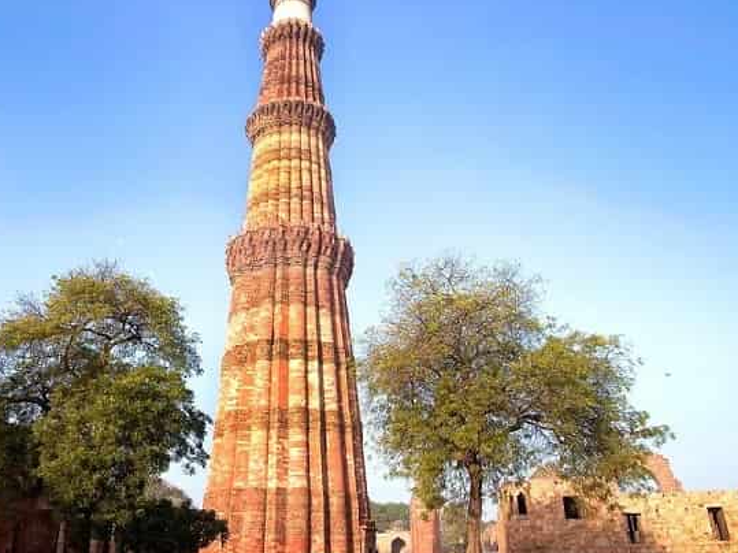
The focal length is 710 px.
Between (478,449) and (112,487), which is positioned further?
(478,449)

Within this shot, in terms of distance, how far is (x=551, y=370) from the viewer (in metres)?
22.3

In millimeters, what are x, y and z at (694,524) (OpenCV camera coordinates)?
(16307, 12520, 38548)

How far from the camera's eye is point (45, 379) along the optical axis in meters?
20.1

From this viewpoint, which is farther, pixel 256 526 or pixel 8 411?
pixel 256 526

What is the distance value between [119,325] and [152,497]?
17.3 feet

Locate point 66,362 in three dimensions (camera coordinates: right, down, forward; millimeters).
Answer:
(-8934, 2542, 20348)

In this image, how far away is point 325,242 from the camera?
38391 mm

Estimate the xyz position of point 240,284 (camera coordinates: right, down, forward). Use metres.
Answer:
(-7.04, 0.42, 38.38)

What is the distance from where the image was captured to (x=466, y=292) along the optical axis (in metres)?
25.1

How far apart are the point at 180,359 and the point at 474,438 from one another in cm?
926

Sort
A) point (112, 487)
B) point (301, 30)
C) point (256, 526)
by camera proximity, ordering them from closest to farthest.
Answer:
point (112, 487) → point (256, 526) → point (301, 30)

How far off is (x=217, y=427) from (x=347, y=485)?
23.1ft

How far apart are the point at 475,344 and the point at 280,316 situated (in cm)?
1460

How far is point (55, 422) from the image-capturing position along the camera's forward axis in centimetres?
1890

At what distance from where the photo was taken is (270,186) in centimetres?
4042

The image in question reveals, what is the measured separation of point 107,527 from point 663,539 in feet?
97.4

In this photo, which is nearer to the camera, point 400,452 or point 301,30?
point 400,452

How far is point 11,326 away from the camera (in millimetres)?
19895

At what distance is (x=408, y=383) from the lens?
24.7 metres

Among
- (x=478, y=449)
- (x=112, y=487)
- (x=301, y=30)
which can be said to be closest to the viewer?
(x=112, y=487)

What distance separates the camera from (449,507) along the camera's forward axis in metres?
24.6

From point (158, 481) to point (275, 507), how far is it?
42.3 ft
